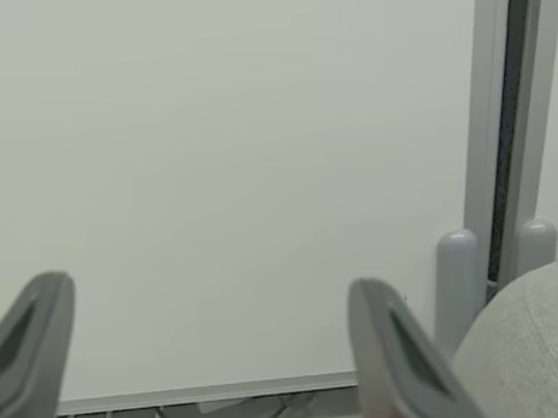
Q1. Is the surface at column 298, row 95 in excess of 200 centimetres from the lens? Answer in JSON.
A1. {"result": false}

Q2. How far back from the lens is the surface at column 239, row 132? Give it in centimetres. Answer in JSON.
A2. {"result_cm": 64.6}

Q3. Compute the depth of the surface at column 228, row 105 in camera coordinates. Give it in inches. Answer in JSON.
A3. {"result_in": 25.0}

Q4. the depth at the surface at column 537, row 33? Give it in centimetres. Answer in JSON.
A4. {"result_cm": 64.1}

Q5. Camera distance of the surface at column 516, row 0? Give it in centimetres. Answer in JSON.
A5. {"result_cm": 63.2}

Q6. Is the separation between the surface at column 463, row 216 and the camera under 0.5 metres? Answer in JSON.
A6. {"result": false}

